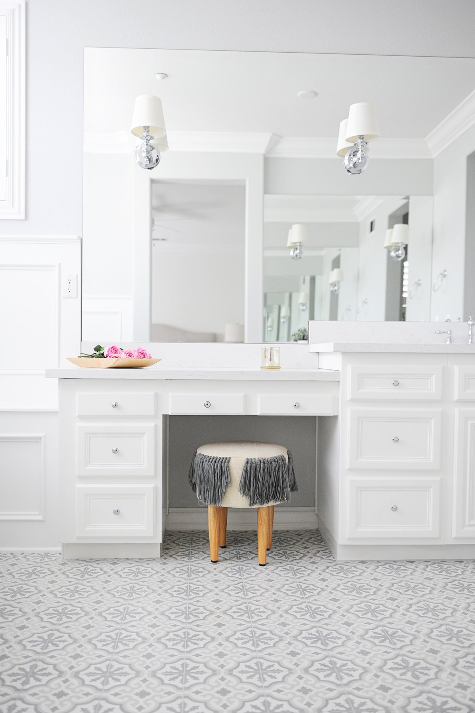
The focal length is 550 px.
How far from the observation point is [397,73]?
2721mm

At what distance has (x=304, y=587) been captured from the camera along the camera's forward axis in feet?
6.79

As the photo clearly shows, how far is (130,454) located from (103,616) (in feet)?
2.12

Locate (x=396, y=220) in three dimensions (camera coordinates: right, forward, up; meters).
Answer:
(0.79, 2.75, 0.68)

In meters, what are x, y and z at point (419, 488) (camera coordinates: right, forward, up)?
(0.76, 2.31, -0.55)

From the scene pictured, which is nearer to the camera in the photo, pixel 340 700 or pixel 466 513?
pixel 340 700

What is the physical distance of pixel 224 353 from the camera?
2.72 meters

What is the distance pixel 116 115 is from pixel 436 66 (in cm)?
160

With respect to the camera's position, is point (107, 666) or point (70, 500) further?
point (70, 500)

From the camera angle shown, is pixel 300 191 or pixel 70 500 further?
pixel 300 191

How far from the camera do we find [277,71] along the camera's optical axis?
2699mm

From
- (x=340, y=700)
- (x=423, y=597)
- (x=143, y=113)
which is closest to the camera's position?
(x=340, y=700)

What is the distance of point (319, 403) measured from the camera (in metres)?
2.32

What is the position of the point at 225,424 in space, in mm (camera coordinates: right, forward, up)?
(-63, 2814, -345)

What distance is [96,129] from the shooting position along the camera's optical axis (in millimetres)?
2668

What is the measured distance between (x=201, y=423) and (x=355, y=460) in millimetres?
857

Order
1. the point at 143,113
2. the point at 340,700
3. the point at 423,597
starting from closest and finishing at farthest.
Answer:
1. the point at 340,700
2. the point at 423,597
3. the point at 143,113

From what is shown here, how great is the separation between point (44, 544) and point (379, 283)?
2.01 m

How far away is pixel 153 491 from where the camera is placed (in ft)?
7.47

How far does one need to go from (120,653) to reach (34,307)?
165 cm

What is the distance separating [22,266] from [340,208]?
1567mm

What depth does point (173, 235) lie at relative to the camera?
8.75 ft

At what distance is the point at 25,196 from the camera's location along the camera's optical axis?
2654mm
